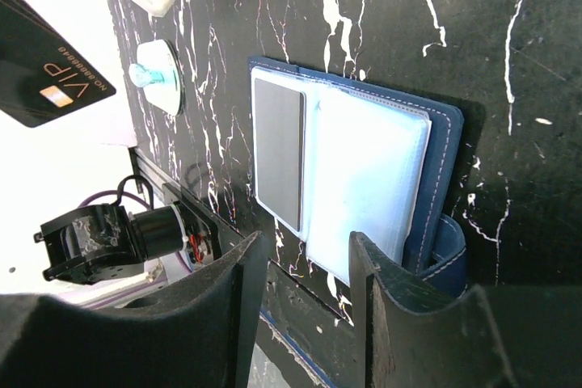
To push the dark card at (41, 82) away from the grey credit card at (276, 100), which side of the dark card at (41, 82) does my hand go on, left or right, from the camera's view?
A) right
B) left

A) right

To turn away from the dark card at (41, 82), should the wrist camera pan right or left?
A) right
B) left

A) right

